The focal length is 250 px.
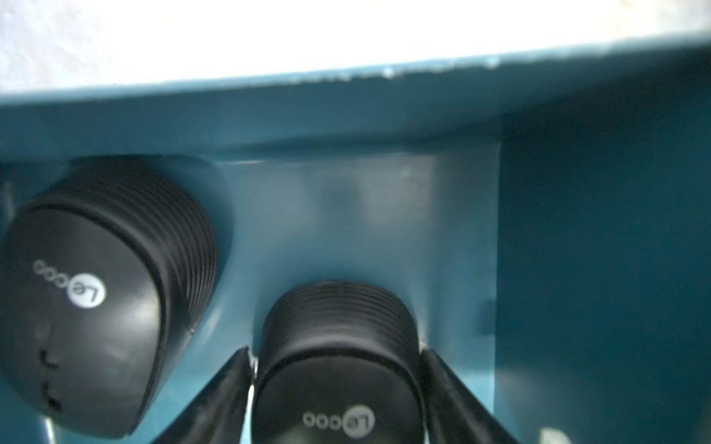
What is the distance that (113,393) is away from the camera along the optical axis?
8.1 centimetres

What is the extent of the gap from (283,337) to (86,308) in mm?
58

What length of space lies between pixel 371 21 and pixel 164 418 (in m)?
0.180

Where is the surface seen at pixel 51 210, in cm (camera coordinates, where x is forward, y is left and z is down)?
(6.9, 8.0, -0.3)

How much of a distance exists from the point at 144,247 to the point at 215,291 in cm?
3.9

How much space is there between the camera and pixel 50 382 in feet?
0.261

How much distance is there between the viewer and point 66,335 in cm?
7.5

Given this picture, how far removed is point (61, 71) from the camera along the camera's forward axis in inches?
3.98

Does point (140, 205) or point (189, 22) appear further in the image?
point (189, 22)

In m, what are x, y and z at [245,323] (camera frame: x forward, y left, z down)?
(0.107, 0.040, 0.041)

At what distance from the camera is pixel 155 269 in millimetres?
75

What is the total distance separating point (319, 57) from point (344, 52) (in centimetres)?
1.0

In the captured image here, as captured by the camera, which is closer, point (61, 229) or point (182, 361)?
point (61, 229)

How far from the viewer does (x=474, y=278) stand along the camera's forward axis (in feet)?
0.329

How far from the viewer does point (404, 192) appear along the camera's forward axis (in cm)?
9.9

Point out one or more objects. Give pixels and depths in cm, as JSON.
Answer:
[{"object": "black mouse", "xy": [338, 377], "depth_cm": 7.1}]

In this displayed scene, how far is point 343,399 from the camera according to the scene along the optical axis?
2.77 inches
